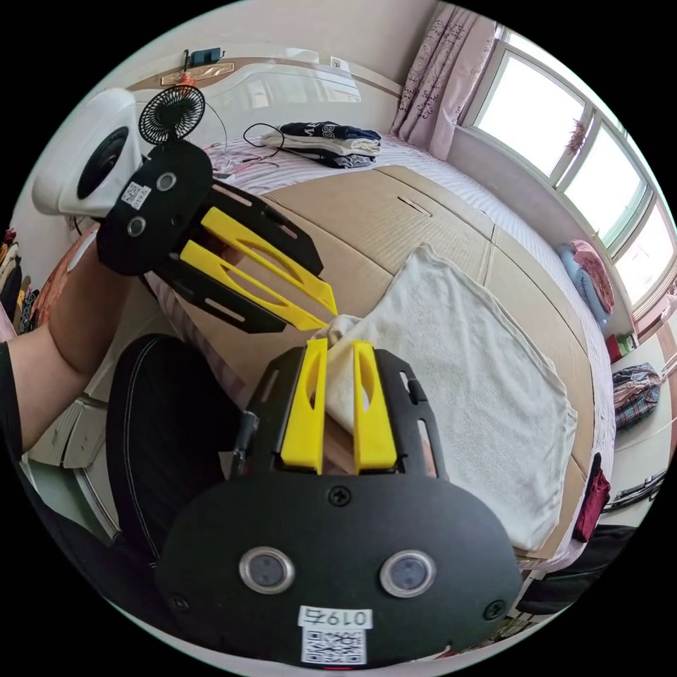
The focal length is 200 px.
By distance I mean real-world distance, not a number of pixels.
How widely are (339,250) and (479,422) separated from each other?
419mm

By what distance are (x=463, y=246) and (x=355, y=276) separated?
1.475 ft

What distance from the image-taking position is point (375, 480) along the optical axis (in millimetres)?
49

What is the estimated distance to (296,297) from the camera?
0.308 metres

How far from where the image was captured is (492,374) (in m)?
0.311

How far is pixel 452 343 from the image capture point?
0.316 meters

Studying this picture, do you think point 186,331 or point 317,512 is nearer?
point 317,512

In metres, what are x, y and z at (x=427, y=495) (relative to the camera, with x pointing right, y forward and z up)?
(0.025, 0.044, -0.044)

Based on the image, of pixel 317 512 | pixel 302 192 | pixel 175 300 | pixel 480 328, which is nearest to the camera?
pixel 317 512

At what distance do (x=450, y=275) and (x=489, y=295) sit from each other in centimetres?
11.7

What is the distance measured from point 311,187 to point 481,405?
0.712 m

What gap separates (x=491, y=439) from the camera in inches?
10.27

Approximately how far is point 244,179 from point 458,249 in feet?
2.477

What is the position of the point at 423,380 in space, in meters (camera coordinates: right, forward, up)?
(0.127, 0.279, -0.057)

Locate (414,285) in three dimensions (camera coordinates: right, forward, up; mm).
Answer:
(142, 351, 108)

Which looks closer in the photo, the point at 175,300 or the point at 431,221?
the point at 175,300

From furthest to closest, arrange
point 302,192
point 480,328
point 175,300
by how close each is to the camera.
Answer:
point 302,192, point 480,328, point 175,300

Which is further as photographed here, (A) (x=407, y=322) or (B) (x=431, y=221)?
(B) (x=431, y=221)

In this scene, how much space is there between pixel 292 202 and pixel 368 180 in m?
0.402

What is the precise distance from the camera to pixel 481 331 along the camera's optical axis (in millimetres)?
347

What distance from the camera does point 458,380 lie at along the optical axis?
292 millimetres

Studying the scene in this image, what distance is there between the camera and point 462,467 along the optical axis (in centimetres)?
23.8

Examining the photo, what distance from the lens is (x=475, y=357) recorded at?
1.039 feet
